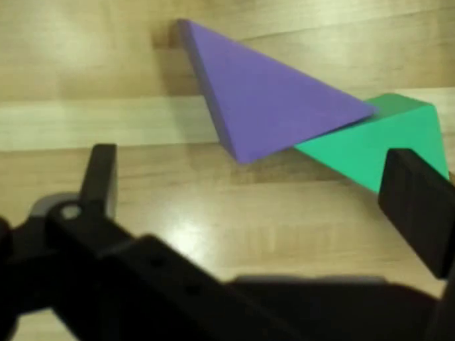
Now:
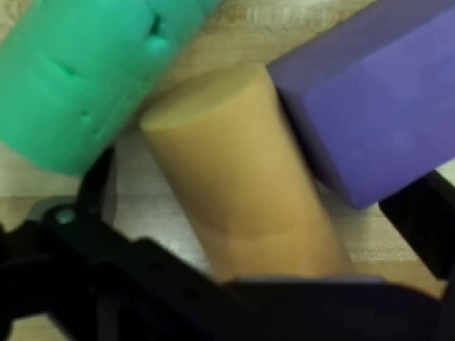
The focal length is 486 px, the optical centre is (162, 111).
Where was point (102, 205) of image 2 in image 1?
on the gripper
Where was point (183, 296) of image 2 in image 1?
on the gripper
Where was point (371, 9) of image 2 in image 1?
out of view
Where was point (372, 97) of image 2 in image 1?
out of view
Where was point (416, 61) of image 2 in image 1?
out of view
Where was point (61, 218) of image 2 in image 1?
on the gripper
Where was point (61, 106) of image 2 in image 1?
out of view
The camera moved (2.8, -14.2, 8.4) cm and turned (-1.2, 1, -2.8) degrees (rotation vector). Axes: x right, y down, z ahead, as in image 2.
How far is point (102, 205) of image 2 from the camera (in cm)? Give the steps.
In image 1: it moves with the camera, so can't triangulate
Estimated depth ≈ 12.2 cm
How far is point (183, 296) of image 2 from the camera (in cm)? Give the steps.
In image 1: it moves with the camera, so can't triangulate
Estimated depth ≈ 8.2 cm
